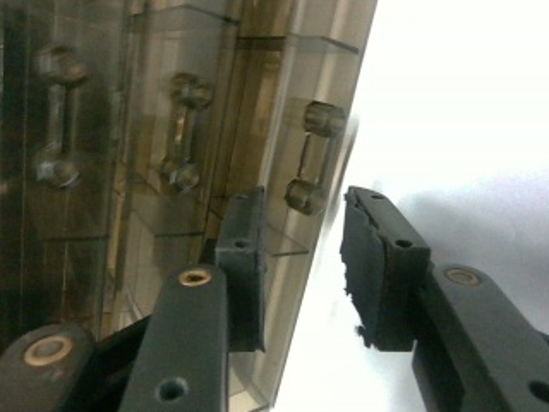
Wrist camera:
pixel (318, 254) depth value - 13.4cm
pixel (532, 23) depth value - 8.5cm
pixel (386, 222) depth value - 7.8cm
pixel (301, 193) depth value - 11.1cm
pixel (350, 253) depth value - 9.0cm
